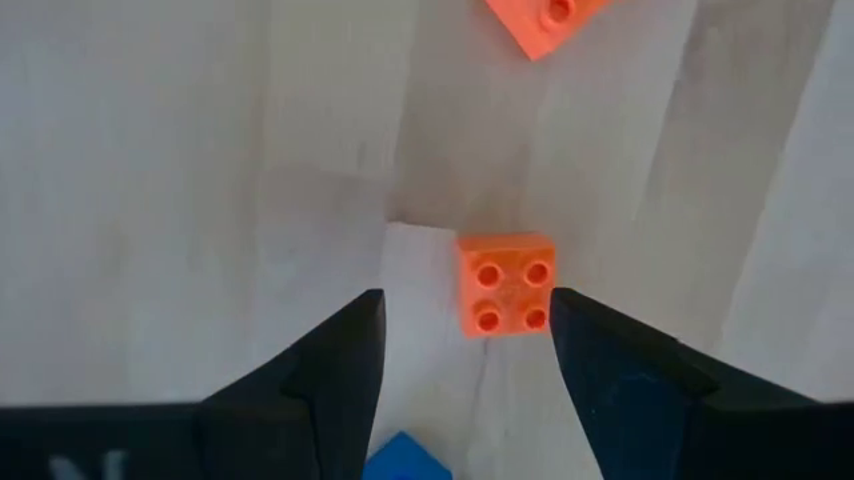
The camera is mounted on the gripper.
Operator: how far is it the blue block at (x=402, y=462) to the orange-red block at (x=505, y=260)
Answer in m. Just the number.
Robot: 0.098
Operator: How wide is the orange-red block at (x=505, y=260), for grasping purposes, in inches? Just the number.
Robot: 1.3
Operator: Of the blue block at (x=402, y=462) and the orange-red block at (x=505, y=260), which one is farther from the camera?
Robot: blue block
